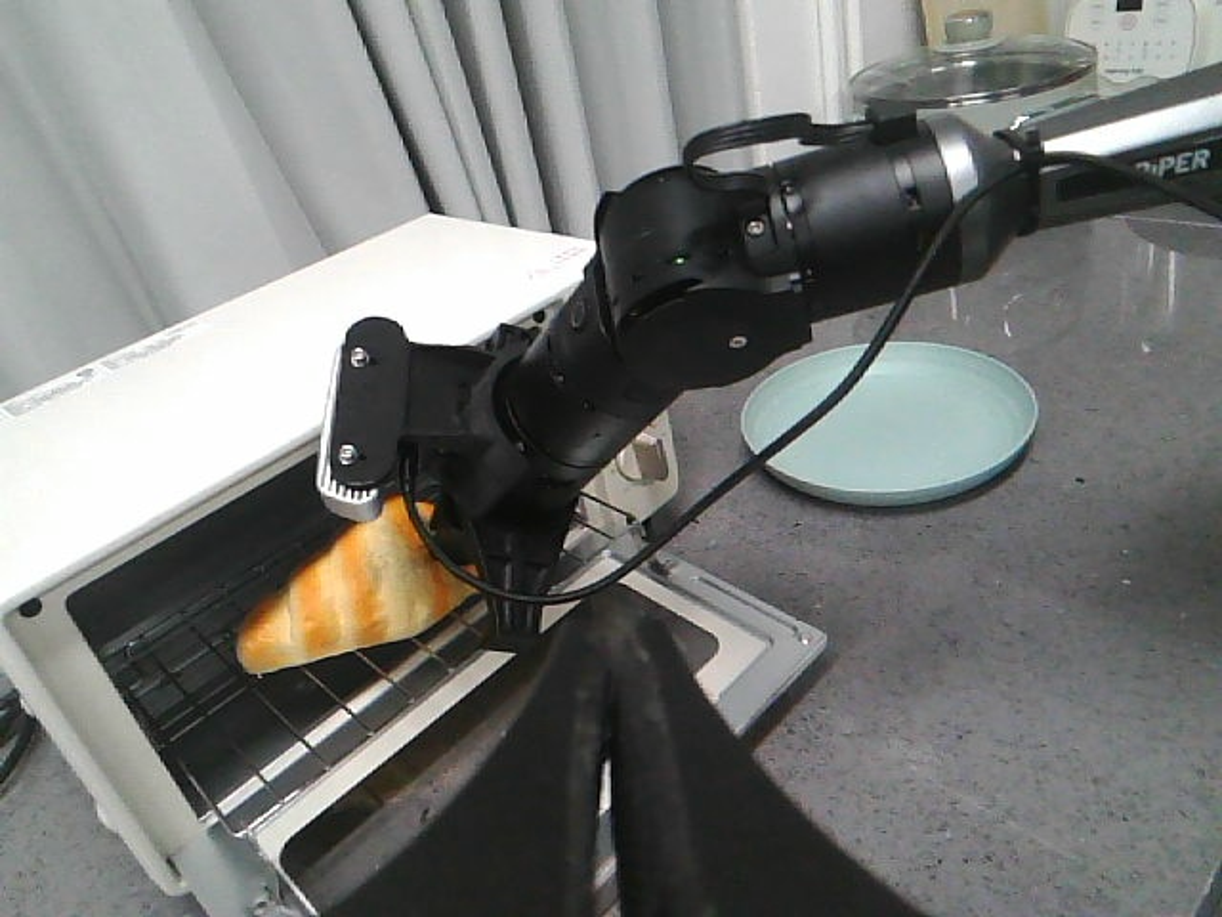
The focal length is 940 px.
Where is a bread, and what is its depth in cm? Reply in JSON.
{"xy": [375, 591], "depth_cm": 44.3}
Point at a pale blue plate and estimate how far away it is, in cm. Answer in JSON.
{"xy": [940, 419], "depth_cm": 67.3}
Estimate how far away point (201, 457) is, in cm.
40.4
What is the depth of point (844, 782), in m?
0.446
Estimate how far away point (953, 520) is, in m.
0.589
